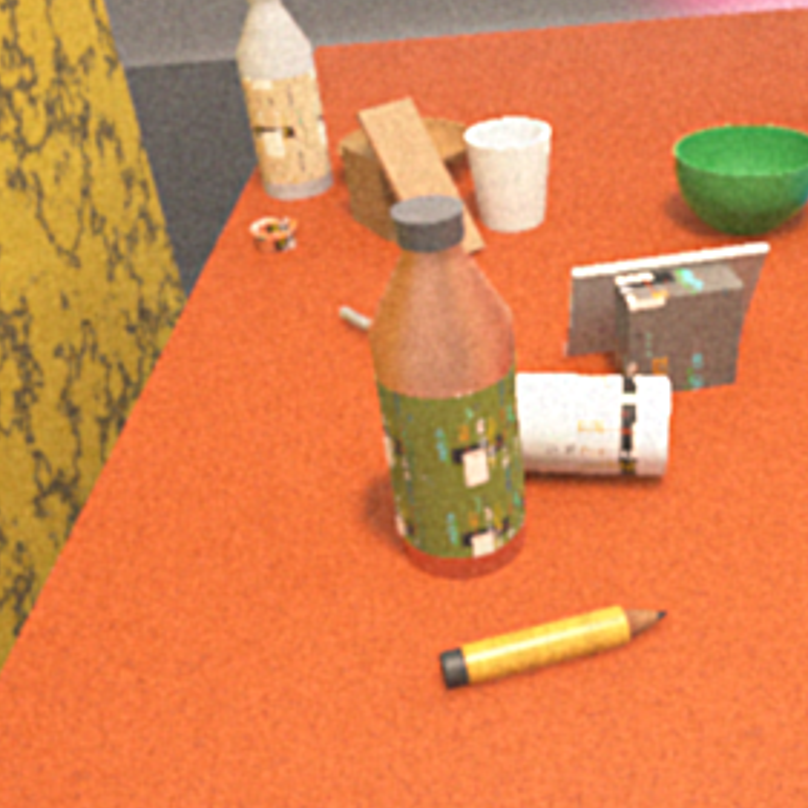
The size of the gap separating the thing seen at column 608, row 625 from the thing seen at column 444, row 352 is 0.049 m.
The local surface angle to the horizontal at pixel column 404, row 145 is 46°.
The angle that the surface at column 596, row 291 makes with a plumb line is 21°.
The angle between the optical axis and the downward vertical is 56°.
